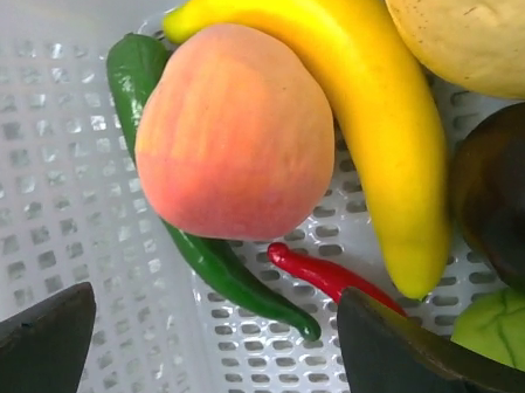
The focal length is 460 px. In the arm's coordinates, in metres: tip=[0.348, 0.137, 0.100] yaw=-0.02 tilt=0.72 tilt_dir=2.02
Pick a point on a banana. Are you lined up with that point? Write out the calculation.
Banana: pixel (311, 5)
Where the gripper would land, going straight down: (277, 242)
Gap right in the picture ≈ 0.019 m
Gap up in the picture ≈ 0.094 m
Picture right, in the arm's axes = (cos(yaw), sin(yaw)) = (cos(-0.02), sin(-0.02)) = (1.000, -0.020)
Picture up, in the arm's axes = (-sin(yaw), cos(yaw)) = (0.020, 1.000)
Move = gap right * picture right + gap up * picture up = 0.019 * (1.000, -0.020) + 0.094 * (0.020, 1.000) = (0.021, 0.094) m
New position = tip + move = (0.348, 0.137) + (0.021, 0.094) = (0.369, 0.231) m
Length of the move = sqrt(0.021^2 + 0.094^2) = 0.096 m
Lined up (within 0.02 m)? 0.096 >= 0.02, so no
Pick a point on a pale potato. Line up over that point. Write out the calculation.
Pale potato: pixel (502, 28)
Where the gripper would land, going straight down: (277, 242)
Gap right in the picture ≈ 0.075 m
Gap up in the picture ≈ 0.080 m
Picture right, in the arm's axes = (cos(yaw), sin(yaw)) = (cos(-0.02), sin(-0.02)) = (1.000, -0.020)
Picture up, in the arm's axes = (-sin(yaw), cos(yaw)) = (0.020, 1.000)
Move = gap right * picture right + gap up * picture up = 0.075 * (1.000, -0.020) + 0.080 * (0.020, 1.000) = (0.077, 0.079) m
New position = tip + move = (0.348, 0.137) + (0.077, 0.079) = (0.425, 0.216) m
Length of the move = sqrt(0.077^2 + 0.079^2) = 0.110 m
Lined up to begin with (within 0.02 m)? 0.110 >= 0.02, so no
